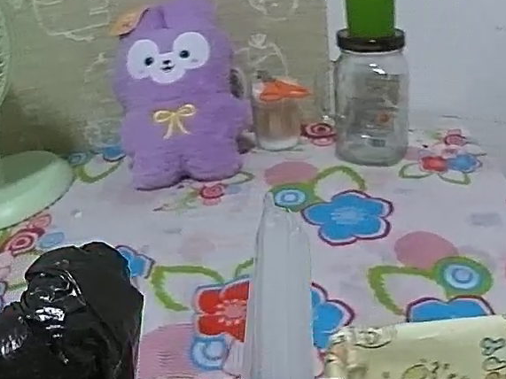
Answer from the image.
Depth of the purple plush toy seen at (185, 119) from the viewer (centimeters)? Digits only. 54.7
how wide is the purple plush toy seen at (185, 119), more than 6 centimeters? Yes.
